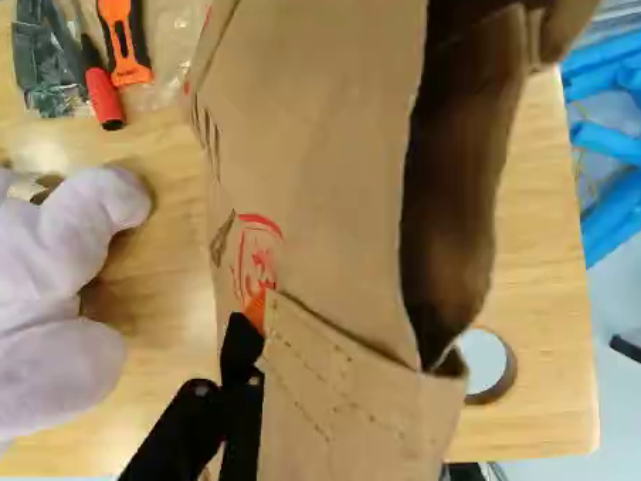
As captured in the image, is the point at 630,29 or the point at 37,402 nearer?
the point at 37,402

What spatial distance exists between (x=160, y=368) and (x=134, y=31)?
375 mm

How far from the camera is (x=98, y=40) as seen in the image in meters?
0.351

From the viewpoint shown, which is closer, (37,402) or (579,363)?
(37,402)

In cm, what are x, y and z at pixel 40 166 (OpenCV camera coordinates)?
(-33.5, -8.8, 36.9)

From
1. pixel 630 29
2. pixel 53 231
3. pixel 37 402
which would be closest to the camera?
pixel 37 402

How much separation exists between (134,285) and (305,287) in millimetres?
357

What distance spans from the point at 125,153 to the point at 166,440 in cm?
35.4

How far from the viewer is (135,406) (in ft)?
1.275

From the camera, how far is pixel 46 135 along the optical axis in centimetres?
36.6

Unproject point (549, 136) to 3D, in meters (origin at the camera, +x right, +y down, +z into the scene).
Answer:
(0.211, -0.096, 0.342)

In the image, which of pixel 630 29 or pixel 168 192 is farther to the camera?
pixel 630 29

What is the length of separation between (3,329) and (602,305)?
1.332 meters

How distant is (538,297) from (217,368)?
0.342 m

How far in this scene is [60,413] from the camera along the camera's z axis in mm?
261

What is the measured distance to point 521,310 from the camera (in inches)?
14.01

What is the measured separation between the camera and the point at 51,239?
0.279 metres

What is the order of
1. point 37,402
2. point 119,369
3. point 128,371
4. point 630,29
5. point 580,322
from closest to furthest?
point 37,402 → point 119,369 → point 580,322 → point 128,371 → point 630,29

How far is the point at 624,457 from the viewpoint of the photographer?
1084mm

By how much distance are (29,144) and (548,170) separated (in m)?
0.563

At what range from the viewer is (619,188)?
0.959m

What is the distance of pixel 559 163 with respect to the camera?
343mm

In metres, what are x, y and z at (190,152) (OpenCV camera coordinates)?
(-0.143, -0.096, 0.360)
